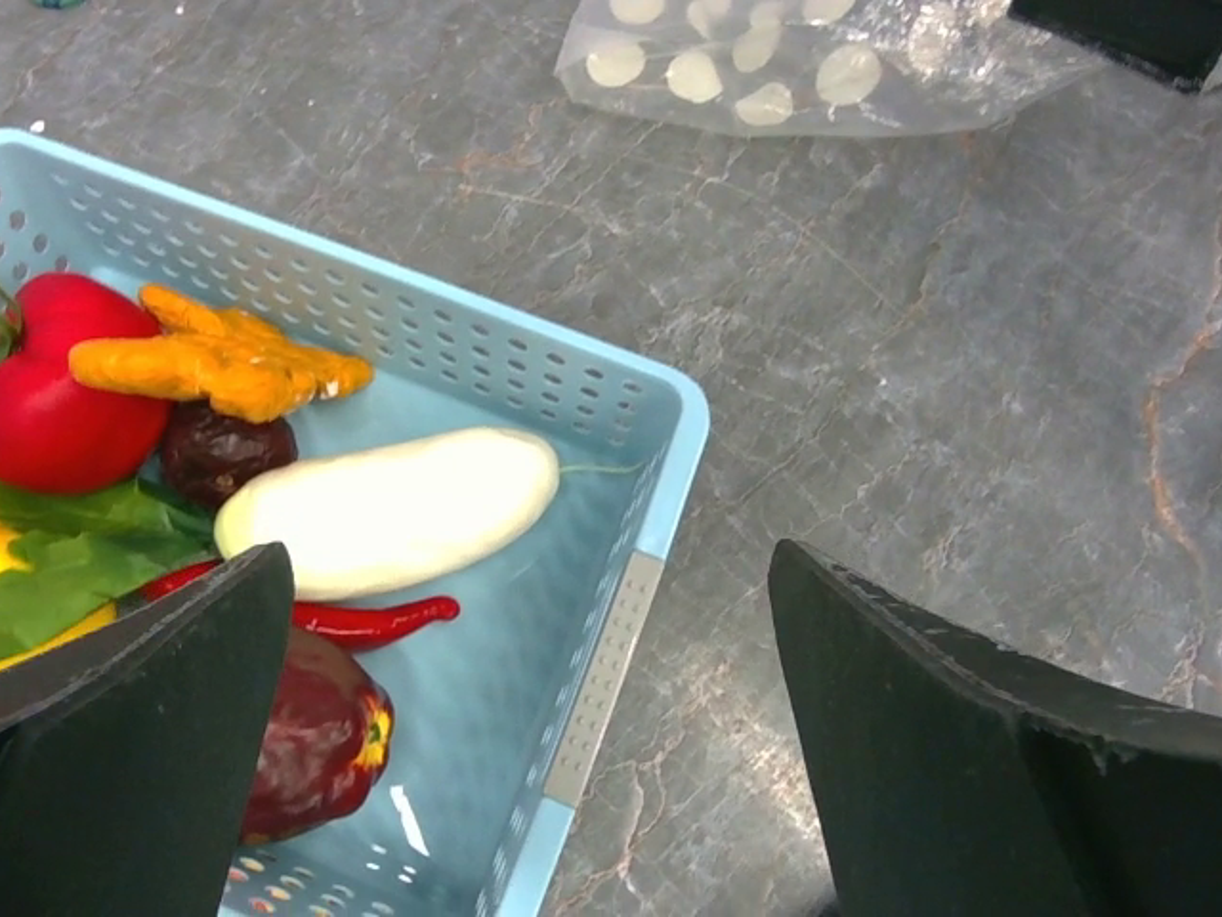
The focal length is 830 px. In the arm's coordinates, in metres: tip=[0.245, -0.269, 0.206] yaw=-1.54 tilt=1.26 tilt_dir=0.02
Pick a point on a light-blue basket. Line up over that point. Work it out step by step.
Light-blue basket: pixel (676, 409)
Going straight down, the gripper lands at: (526, 684)
Error right in the image ≈ 0.052 m
Error up in the image ≈ 0.082 m
Image right, in the arm's axes = (cos(yaw), sin(yaw)) = (cos(-1.54), sin(-1.54)) = (0.031, -1.000)
Image up, in the arm's axes = (-sin(yaw), cos(yaw)) = (1.000, 0.031)
Move = error right * image right + error up * image up = 0.052 * (0.031, -1.000) + 0.082 * (1.000, 0.031) = (0.084, -0.049) m
Target = tip + move = (0.245, -0.269) + (0.084, -0.049) = (0.329, -0.318) m
Distance to move = sqrt(0.084^2 + (-0.049)^2) = 0.097 m
Lined up to begin with (within 0.02 m)? 0.097 >= 0.02, so no
